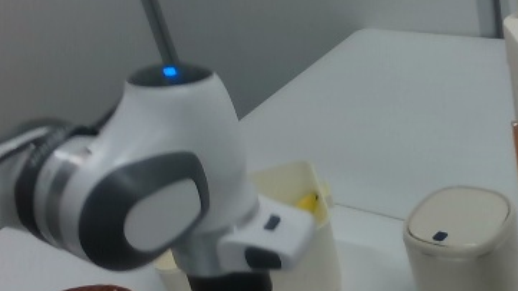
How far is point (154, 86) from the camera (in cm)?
67.5
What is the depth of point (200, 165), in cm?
69.7
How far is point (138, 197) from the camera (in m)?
0.644
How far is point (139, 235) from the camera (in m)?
0.656
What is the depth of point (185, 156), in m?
0.681
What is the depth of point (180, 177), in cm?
66.8
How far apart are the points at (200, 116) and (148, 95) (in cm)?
4.3
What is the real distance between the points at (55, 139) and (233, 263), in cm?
17.9
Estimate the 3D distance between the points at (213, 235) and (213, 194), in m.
0.039
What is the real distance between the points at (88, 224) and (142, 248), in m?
0.046
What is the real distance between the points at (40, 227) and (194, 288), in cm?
16.1
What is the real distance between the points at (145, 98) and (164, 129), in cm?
2.8
